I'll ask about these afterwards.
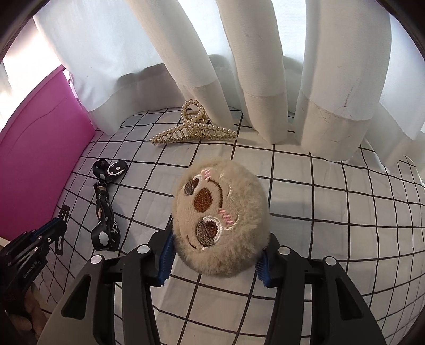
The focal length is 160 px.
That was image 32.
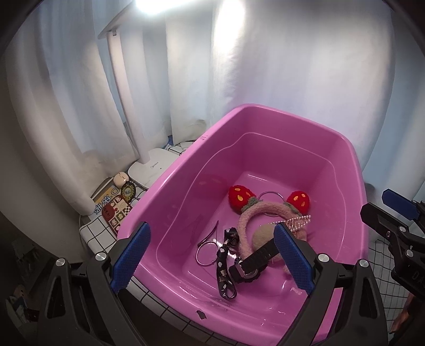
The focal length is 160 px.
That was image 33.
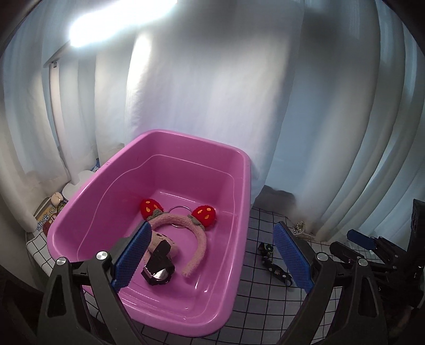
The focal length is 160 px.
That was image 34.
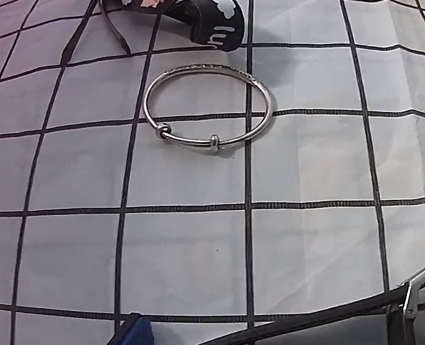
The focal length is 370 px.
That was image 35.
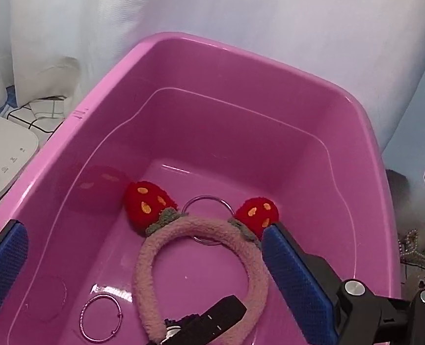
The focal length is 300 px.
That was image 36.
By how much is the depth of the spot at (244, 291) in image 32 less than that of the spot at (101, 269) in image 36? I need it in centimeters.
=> 18.5 cm
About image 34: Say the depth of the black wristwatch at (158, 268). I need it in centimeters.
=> Roughly 23.4 cm
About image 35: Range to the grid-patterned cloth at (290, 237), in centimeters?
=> Roughly 12.2 cm
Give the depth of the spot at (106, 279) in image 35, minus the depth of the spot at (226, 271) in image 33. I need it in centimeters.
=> -12.9 cm
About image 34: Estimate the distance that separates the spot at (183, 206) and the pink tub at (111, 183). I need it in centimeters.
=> Roughly 21.7 cm
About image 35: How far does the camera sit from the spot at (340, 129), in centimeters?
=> Roughly 13.8 cm
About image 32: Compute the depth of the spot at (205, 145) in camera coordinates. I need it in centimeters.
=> Roughly 20.3 cm
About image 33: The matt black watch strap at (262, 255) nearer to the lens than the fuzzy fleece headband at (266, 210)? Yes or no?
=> Yes
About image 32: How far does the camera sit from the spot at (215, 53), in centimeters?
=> Roughly 17.0 cm
